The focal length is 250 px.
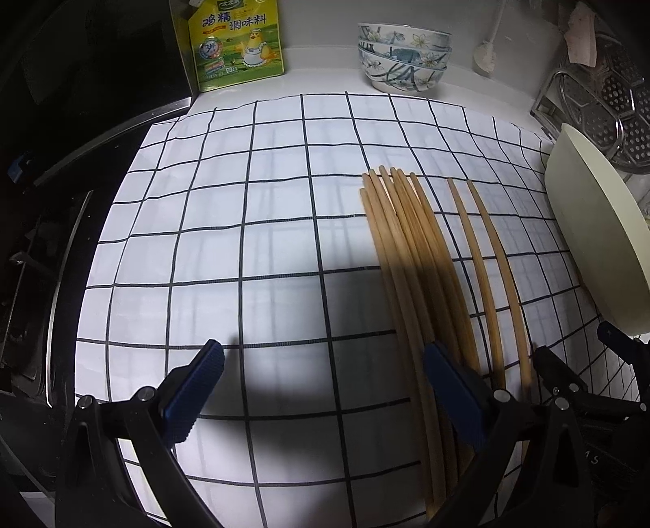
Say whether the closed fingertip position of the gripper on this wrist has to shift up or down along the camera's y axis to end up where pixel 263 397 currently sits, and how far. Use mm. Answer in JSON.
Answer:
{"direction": "down", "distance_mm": 30}

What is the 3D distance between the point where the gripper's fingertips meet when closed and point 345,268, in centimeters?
4.3

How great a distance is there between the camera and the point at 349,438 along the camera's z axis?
10.7 centimetres

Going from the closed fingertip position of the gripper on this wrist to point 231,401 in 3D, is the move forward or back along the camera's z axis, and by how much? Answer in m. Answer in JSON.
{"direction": "back", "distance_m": 0.018}

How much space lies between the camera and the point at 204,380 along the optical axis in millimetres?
85

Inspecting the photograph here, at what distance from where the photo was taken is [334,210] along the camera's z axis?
165 mm

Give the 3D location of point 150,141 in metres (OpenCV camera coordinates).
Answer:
(-0.185, -0.140, 0.189)

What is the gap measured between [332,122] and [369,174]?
0.249ft

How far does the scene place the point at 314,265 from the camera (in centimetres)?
14.7

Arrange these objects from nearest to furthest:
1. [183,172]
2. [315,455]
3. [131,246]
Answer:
[315,455] → [131,246] → [183,172]

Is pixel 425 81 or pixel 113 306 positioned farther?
pixel 425 81

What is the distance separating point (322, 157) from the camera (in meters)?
0.187

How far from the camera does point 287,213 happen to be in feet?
0.534

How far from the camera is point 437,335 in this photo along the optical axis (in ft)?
0.427

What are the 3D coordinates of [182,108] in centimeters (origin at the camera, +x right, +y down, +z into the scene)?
(-19.2, -22.2, 24.2)

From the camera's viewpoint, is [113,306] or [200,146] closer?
[113,306]

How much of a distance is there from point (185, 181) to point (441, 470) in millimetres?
270

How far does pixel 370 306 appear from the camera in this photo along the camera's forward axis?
13.8cm

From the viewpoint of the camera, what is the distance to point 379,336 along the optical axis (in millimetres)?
131

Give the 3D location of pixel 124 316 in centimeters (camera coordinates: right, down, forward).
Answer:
(-13.1, 2.9, 12.2)

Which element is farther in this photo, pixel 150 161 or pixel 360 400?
pixel 150 161

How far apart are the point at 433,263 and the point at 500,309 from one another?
0.061 meters

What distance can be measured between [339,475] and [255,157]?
228mm

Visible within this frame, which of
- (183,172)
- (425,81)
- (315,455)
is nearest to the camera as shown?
(315,455)

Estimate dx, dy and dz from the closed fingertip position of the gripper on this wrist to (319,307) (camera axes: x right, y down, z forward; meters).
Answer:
(-0.002, -0.015, 0.006)

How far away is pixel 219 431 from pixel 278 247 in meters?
0.114

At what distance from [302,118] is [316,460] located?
0.265m
